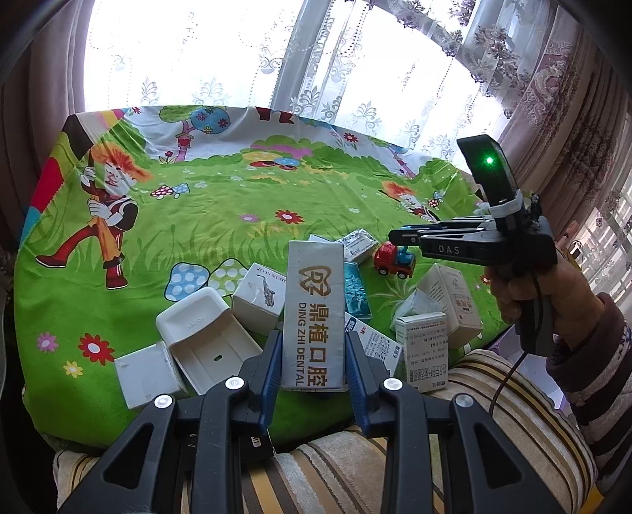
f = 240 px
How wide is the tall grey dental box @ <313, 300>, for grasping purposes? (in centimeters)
2.9 centimeters
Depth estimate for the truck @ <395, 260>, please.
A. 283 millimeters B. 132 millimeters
A
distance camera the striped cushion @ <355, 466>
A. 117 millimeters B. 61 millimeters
A
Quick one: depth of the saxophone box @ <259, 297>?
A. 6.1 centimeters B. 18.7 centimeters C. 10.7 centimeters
B
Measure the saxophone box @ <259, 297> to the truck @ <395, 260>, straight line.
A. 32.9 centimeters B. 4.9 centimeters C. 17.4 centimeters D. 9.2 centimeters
C
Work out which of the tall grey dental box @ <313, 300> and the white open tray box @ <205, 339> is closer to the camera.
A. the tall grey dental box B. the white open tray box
A
